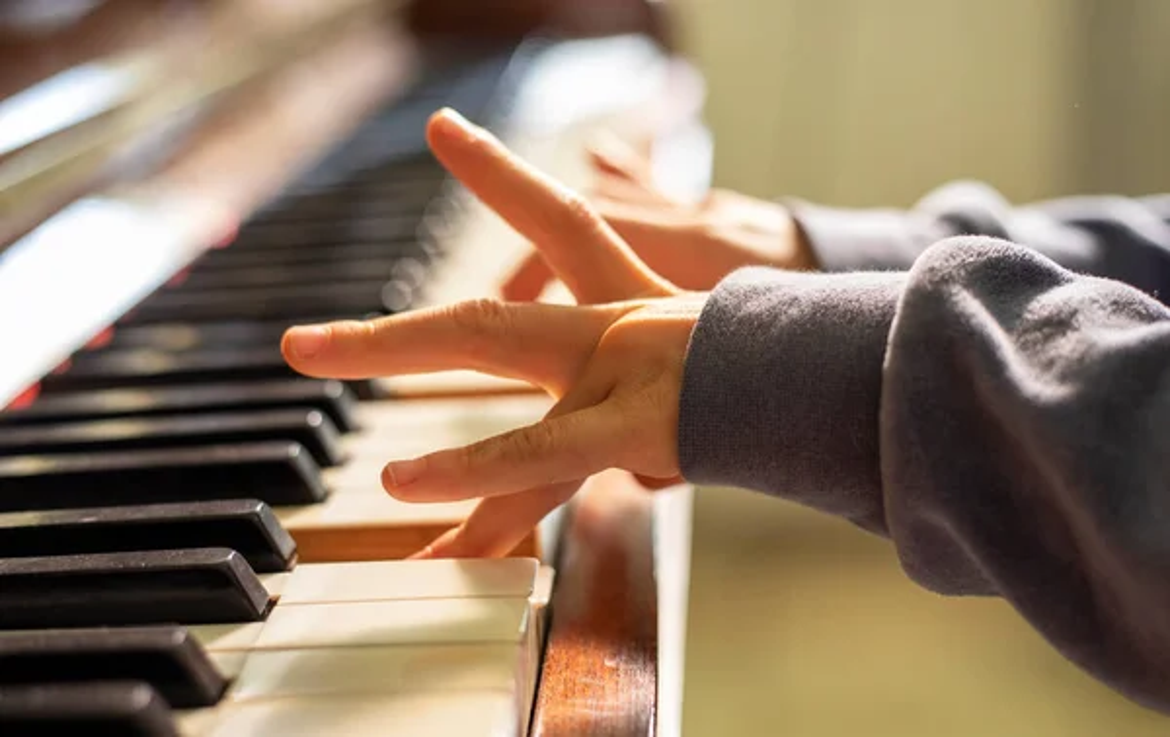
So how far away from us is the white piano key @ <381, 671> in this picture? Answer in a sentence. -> I'd say 320mm.
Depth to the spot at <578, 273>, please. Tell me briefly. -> Approximately 406mm.
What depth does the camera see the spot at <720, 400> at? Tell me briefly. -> 351mm from the camera.
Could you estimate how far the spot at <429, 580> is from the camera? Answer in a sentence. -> The camera is 346mm from the spot at <429, 580>.
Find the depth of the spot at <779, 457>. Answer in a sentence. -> That's 351mm.
